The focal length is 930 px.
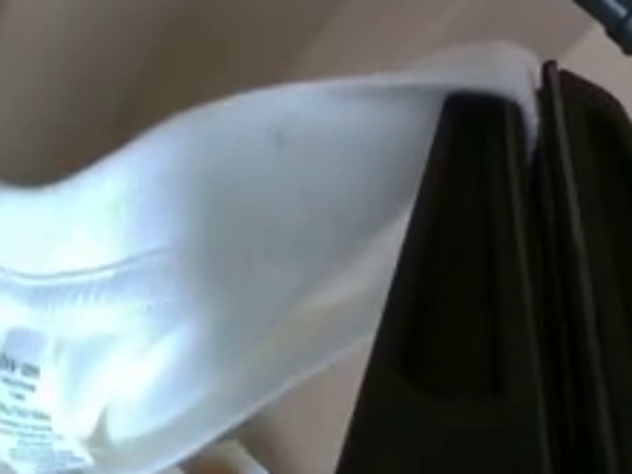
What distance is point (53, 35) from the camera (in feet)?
3.013

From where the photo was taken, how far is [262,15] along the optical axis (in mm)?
828

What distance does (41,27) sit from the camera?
0.905 meters

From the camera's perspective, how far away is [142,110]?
1000mm

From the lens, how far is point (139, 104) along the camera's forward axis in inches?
39.25

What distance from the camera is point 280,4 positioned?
0.807 meters
